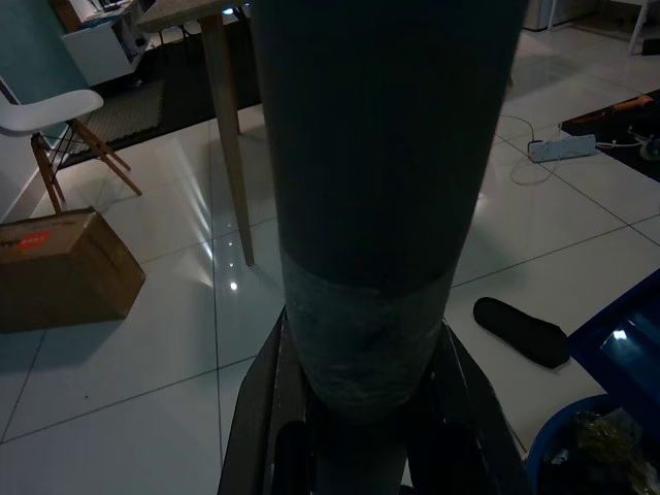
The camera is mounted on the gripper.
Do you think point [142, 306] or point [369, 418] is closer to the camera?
Comparing point [142, 306] and point [369, 418], the smaller distance from the camera belongs to point [369, 418].
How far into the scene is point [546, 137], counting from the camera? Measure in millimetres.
The camera is separated from point [546, 137] by 1461 mm.
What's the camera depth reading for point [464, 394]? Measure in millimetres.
The camera sees point [464, 394] at a depth of 65 mm.
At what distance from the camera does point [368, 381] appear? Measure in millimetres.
The camera is separated from point [368, 381] by 63 mm.
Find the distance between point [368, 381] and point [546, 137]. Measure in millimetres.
From point [368, 381] to point [546, 137] it is 1633 mm.
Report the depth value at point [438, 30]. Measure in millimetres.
Seen from the camera, point [438, 30] lies at a depth of 42 mm.
